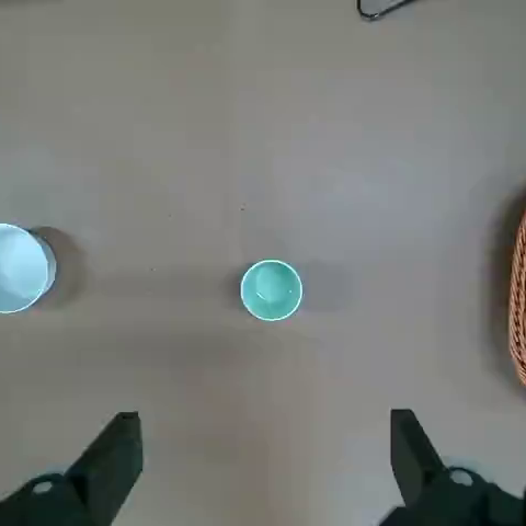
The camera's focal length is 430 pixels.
Only counting the approach direction, the green cup seen at x=271, y=285 is forward of the fingertip plane by 43.6 centimetres.
